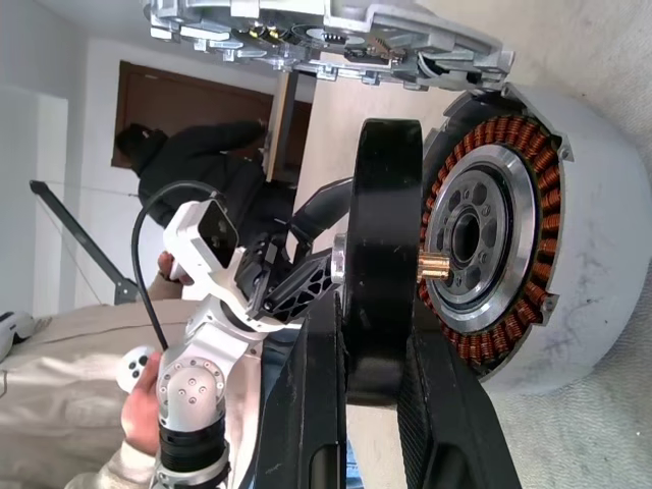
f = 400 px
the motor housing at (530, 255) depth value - 109 mm
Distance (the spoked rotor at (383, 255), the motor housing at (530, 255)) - 58 mm
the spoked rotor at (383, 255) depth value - 72 mm
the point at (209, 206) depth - 267 mm
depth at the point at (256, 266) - 264 mm
